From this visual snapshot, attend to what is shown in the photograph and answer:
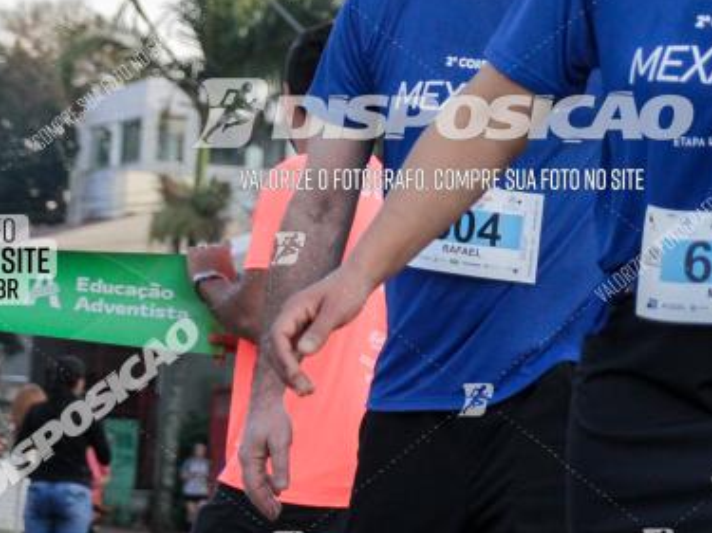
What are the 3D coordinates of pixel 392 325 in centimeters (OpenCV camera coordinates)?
(8, 13, 540)

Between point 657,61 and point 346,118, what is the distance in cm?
161

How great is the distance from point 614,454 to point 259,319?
2403 mm

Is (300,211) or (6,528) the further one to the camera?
(6,528)

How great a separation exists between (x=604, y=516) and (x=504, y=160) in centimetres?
60

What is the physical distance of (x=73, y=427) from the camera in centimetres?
1453

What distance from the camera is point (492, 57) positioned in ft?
13.4

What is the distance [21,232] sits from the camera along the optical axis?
19.2 metres

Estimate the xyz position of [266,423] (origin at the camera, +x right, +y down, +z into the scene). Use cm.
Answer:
(-17, 29, 468)

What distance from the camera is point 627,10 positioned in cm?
387

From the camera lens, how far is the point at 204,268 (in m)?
6.55

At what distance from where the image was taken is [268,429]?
467cm

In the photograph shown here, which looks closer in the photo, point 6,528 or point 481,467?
point 481,467

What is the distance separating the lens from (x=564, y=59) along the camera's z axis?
4021mm

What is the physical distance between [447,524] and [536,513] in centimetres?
20

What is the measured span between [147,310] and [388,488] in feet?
55.4

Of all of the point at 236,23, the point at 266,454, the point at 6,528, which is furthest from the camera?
the point at 236,23

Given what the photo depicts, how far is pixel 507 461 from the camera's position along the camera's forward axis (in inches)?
200

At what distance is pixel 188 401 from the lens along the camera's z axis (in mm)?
52607

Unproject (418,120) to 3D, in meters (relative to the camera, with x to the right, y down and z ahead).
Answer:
(0.13, -0.31, 5.34)

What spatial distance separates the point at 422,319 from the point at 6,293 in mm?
15295

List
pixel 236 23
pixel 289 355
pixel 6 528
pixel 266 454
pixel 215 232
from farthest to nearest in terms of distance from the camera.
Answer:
pixel 215 232 > pixel 236 23 > pixel 6 528 > pixel 266 454 > pixel 289 355

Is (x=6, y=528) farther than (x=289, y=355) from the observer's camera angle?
Yes
